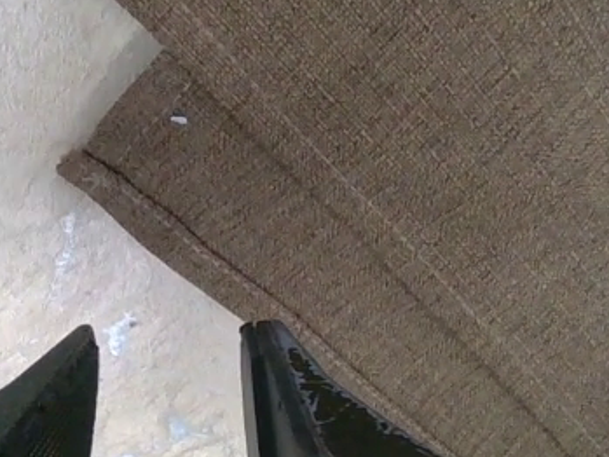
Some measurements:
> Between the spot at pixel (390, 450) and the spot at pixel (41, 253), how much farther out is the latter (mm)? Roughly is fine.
83 millimetres, approximately.
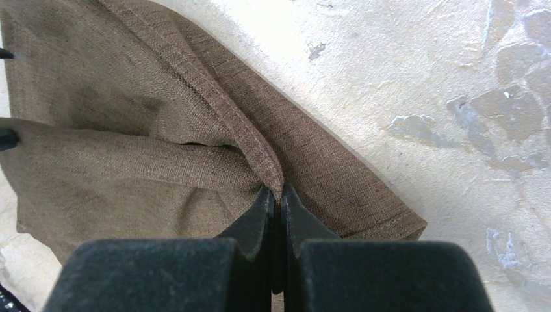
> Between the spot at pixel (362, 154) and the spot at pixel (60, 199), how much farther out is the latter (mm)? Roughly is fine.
53 millimetres, approximately.
